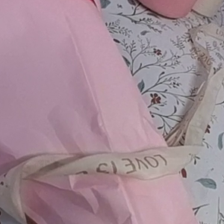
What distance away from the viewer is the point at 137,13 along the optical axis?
38.6 centimetres

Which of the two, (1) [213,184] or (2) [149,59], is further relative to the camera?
(2) [149,59]

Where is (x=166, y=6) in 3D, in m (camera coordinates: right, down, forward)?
(0.093, -0.173, 0.390)

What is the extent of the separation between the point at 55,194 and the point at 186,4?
379mm

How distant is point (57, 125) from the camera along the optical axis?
15.4cm

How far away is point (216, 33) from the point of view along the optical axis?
1.557 ft

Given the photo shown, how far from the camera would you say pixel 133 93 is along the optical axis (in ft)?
0.637

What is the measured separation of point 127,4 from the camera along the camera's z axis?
39.3cm

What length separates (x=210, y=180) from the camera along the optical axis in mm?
259

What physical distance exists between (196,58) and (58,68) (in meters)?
0.281

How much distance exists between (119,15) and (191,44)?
0.129 m

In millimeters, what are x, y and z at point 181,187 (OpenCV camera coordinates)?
(53, 55, 181)

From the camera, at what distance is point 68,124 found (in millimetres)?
156

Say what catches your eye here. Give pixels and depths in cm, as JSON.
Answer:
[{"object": "paper", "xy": [34, 86], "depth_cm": 15.6}]

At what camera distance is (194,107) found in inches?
12.28

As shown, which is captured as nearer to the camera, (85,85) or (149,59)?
(85,85)

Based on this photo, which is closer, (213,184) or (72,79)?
(72,79)

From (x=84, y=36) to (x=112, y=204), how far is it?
11.6 centimetres
